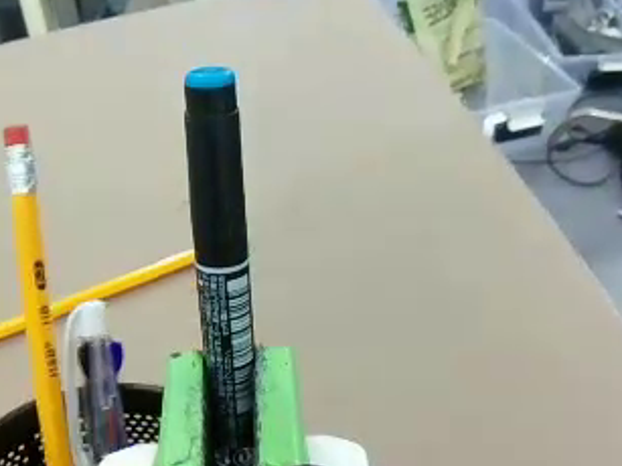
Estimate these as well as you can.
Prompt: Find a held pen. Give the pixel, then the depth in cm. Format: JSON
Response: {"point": [217, 240], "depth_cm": 11.3}

